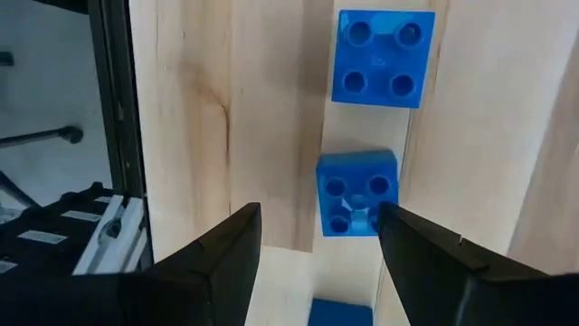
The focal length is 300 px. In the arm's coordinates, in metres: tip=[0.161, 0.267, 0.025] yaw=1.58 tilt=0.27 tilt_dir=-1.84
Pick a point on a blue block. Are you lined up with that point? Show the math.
Blue block: at (356, 176)
Where the gripper would land: (327, 204)
Error right in the image ~ 0.010 m
Error up in the image ~ 0.013 m
Image right, in the arm's axes = (cos(yaw), sin(yaw)) = (cos(1.58), sin(1.58)) = (-0.009, 1.000)
Image up, in the arm's axes = (-sin(yaw), cos(yaw)) = (-1.000, -0.009)
Move = error right * image right + error up * image up = 0.010 * (-0.009, 1.000) + 0.013 * (-1.000, -0.009) = (-0.013, 0.010) m
New position = tip + move = (0.161, 0.267) + (-0.013, 0.010) = (0.148, 0.277) m
Distance to move = sqrt((-0.013)**2 + 0.010**2) = 0.016 m
Lined up (within 0.02 m)? 0.016 < 0.02, so yes
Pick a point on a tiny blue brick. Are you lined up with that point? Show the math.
Tiny blue brick: at (383, 41)
Where the gripper would land: (327, 204)
Error right in the image ~ 0.017 m
Error up in the image ~ 0.061 m
Image right, in the arm's axes = (cos(yaw), sin(yaw)) = (cos(1.58), sin(1.58)) = (-0.009, 1.000)
Image up, in the arm's axes = (-sin(yaw), cos(yaw)) = (-1.000, -0.009)
Move = error right * image right + error up * image up = 0.017 * (-0.009, 1.000) + 0.061 * (-1.000, -0.009) = (-0.061, 0.016) m
New position = tip + move = (0.161, 0.267) + (-0.061, 0.016) = (0.100, 0.283) m
Distance to move = sqrt((-0.061)**2 + 0.016**2) = 0.063 m
Lined up (within 0.02 m)? 0.063 >= 0.02, so no
